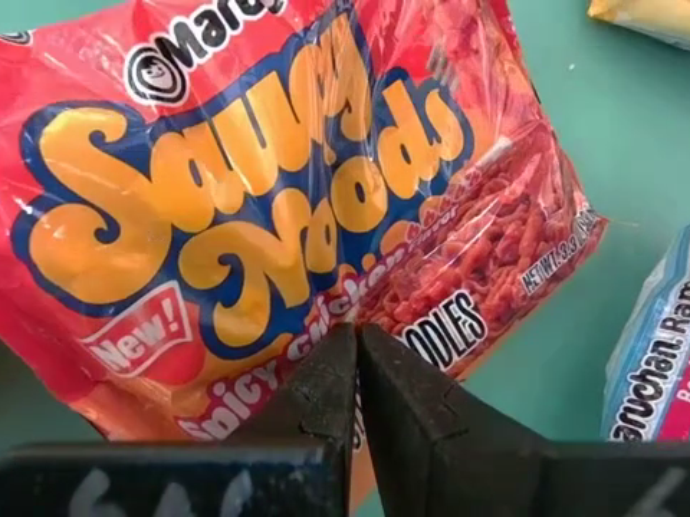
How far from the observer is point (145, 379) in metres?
0.078

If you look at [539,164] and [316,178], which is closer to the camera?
[316,178]

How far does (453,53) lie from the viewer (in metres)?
0.111

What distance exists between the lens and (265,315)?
8.6cm

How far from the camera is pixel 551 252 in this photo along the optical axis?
0.128 meters

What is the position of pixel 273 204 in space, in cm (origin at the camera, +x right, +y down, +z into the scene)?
(-1.3, -1.0, 8.4)

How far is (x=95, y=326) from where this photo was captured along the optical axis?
0.072 meters

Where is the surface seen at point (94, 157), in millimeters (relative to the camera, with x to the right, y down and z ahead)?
(-38, -16, 69)

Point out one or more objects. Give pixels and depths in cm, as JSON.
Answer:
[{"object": "red noodle packet", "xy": [266, 216], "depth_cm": 8.4}]

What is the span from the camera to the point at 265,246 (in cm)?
8.4

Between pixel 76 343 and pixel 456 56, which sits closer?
pixel 76 343

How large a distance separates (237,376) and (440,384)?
0.037 metres

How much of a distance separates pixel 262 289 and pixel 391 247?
0.031 meters

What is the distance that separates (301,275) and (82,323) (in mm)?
38

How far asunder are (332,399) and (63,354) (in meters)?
0.046

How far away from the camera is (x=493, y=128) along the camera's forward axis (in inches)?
4.58

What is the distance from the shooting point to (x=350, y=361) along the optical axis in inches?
3.32
